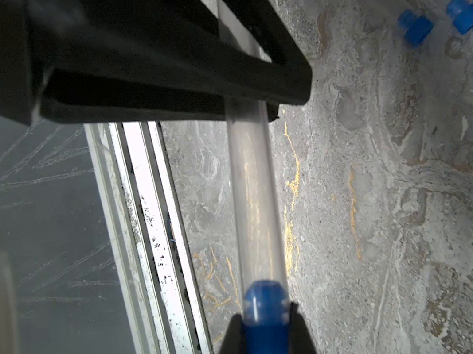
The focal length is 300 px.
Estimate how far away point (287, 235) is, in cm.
24.7
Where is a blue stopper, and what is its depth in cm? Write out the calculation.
Position in the image: (413, 22)
Edges: (399, 16), (425, 37)
Size in the image = √((425 - 399)² + (37 - 16)²) = 33 px
Real size ≈ 2.2 cm
Depth = focal length · real size / size in the image = 300 · 2.2 / 33 = 20.0 cm
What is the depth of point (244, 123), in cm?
10.5
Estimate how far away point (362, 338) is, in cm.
23.1
